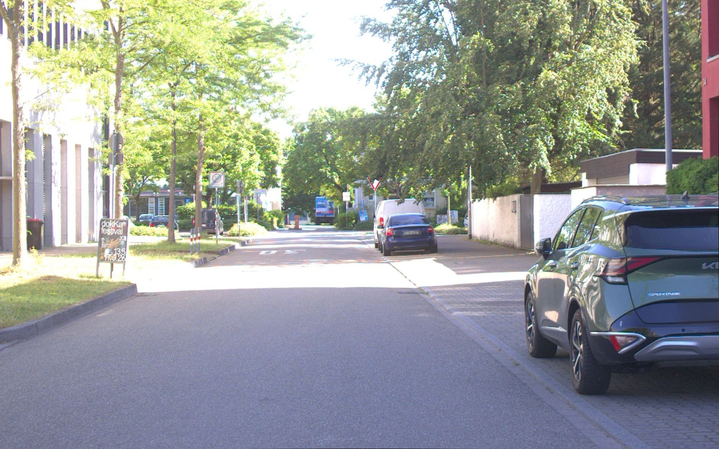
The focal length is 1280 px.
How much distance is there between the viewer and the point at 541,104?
39.5 metres

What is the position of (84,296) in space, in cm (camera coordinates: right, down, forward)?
(-429, 120, 2020)

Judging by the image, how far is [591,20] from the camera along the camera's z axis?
38384 mm

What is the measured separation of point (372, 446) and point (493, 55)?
34.9 m

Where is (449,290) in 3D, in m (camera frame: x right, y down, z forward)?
(1.75, 1.34, 24.36)

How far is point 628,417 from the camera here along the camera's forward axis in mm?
9561

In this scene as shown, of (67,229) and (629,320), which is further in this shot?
(67,229)

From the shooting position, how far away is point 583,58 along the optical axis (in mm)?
39916

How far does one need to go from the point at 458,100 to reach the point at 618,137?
5420 mm

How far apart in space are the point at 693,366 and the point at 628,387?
0.54 metres

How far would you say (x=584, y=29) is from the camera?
1549 inches

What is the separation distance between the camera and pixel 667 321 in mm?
9761

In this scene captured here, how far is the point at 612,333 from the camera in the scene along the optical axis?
32.5ft

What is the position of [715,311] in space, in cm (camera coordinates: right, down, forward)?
(271, 69, 973)

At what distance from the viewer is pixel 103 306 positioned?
20.1 metres

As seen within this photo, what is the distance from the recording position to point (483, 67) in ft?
127

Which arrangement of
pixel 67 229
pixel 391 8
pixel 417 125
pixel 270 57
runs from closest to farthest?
pixel 417 125
pixel 391 8
pixel 67 229
pixel 270 57

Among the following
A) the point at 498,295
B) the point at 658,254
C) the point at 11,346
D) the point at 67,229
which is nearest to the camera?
the point at 658,254

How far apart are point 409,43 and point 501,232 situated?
38.2 feet

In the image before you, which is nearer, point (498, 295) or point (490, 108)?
point (498, 295)

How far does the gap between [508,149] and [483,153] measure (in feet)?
3.83

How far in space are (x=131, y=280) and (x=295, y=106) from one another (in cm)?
3712

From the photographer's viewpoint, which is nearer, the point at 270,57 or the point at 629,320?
the point at 629,320
